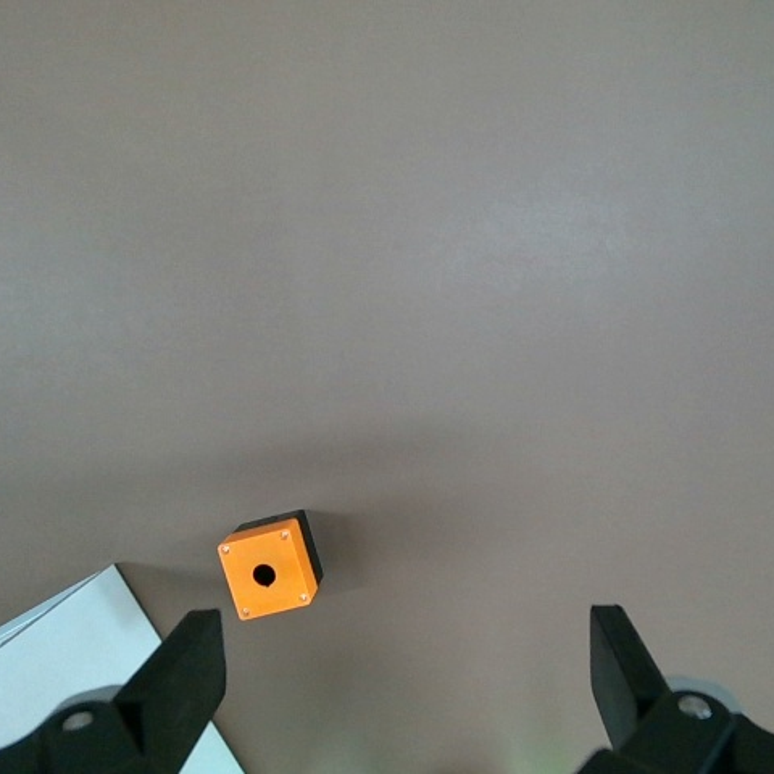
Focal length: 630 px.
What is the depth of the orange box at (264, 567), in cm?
58.1
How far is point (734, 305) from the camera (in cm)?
61.5
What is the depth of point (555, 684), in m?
0.665
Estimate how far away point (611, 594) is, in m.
0.652
